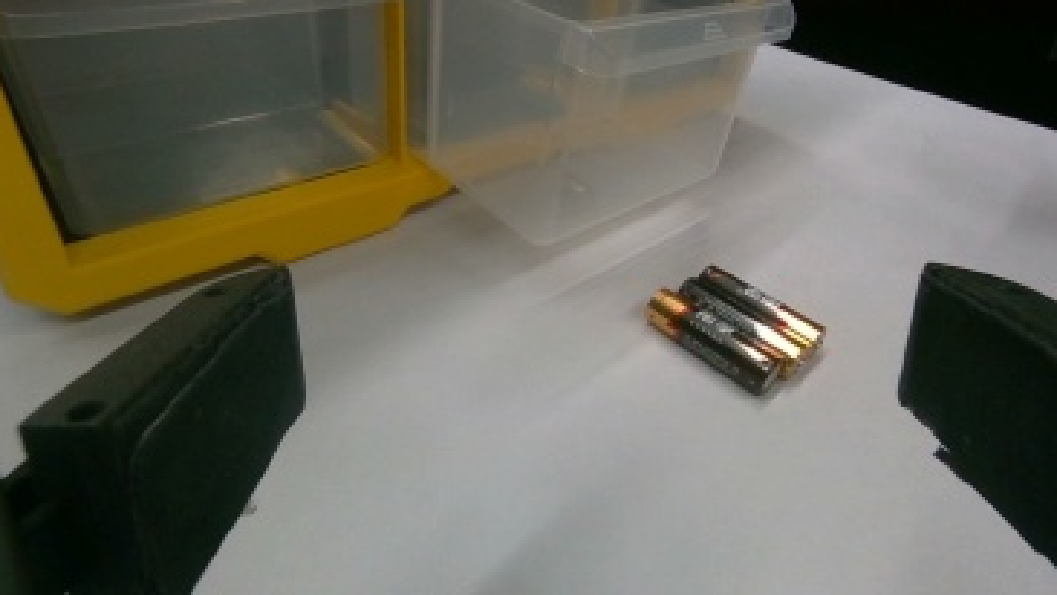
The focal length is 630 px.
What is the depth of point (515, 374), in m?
0.206
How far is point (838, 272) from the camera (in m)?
0.278
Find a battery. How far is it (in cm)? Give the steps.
Location: (691, 327)
Opposite edges: (651, 298), (771, 378)
Span in the image = √((771 - 651)² + (378 - 298)²) = 144 px
Physical span ≈ 4.9 cm
Distance from the camera = focal length × physical span / span in the image = 630 × 4.9 / 144 = 21.4 cm
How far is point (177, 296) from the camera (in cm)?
21.7
